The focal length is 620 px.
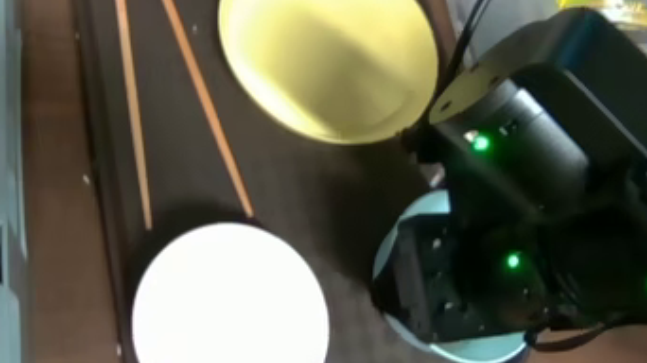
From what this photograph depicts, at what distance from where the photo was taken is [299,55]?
49.4 centimetres

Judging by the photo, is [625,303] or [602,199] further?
[625,303]

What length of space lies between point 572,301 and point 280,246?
16.7cm

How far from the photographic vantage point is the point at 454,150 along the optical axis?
9.83 inches

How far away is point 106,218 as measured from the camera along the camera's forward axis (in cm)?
39.0

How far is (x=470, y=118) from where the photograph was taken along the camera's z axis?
24.0 centimetres

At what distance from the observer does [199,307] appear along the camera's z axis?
15.45 inches

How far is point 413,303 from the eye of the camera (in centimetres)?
33.0

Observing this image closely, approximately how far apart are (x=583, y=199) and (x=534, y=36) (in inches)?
2.44

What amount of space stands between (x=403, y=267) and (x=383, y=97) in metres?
0.202

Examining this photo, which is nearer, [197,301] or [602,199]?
[602,199]

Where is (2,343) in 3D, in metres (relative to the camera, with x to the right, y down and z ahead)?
(-0.145, 0.073, 0.257)

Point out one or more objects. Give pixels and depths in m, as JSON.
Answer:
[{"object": "white bowl", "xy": [231, 322], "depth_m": 0.398}]

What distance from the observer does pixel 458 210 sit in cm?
33.6

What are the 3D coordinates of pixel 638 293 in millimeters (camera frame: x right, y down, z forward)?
(118, 43, 254)

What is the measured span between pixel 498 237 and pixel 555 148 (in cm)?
8.7

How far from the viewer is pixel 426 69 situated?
52.5cm

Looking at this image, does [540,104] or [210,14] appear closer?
[540,104]
